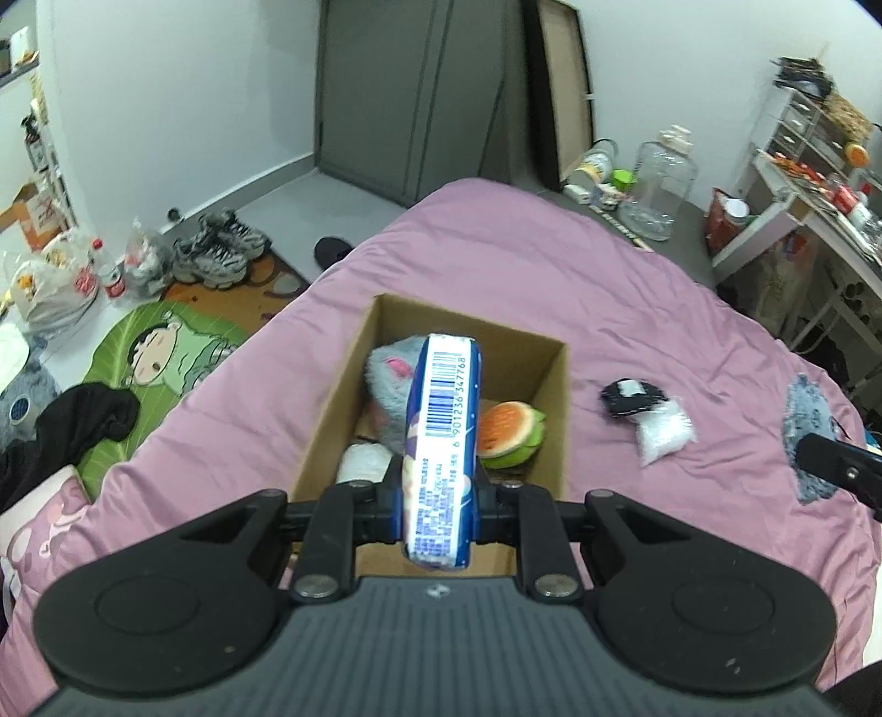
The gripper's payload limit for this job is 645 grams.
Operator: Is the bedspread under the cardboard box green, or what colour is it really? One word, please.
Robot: Pink
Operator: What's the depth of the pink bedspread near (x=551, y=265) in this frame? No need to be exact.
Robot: roughly 20in
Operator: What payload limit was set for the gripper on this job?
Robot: The payload limit is 645 grams.
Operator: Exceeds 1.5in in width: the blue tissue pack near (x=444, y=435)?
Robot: no
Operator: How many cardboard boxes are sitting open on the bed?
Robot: There is one open cardboard box on the bed.
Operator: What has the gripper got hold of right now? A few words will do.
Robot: A blue and white package
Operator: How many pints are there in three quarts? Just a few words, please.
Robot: Six pints
